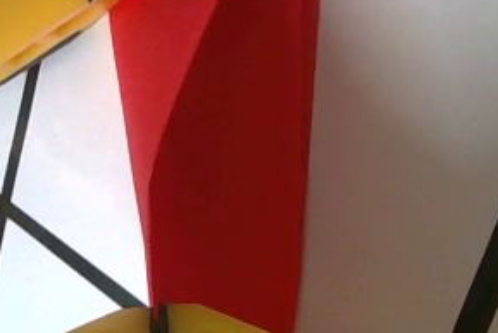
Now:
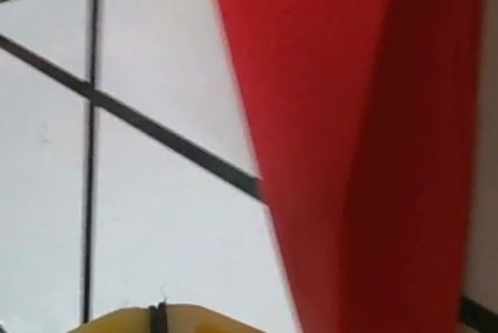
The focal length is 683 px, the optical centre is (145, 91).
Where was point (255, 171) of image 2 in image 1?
[139, 293]
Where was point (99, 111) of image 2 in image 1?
[5, 219]
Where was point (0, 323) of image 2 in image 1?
out of view
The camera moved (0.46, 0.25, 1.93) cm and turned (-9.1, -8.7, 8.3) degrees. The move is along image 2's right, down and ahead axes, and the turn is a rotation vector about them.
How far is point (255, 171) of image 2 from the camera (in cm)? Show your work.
In image 1: (139, 293)
Lens distortion: small
Corrected for the turn = (139, 293) rotated by (9.1, 8.7, -8.3) degrees = (263, 173)
Parallax in x = 263 − 255 = 8 px, too small to triangulate
Estimated depth ≈ 11.4 cm
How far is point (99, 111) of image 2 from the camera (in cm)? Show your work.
In image 1: (5, 219)
Lens distortion: small
Corrected for the turn = (5, 219) rotated by (9.1, 8.7, -8.3) degrees = (123, 119)
Parallax in x = 123 − 99 = 24 px
Pixels from centre = 123 − 145 = -22 px
Depth = (focal length × move right − pixels from centre × move ahead) / parallax = (683 × 0.46 − (-22) × 1.93) / 24 = (314.18 − (-42.46)) / 24 = 356.64 / 24 = 14.9 cm
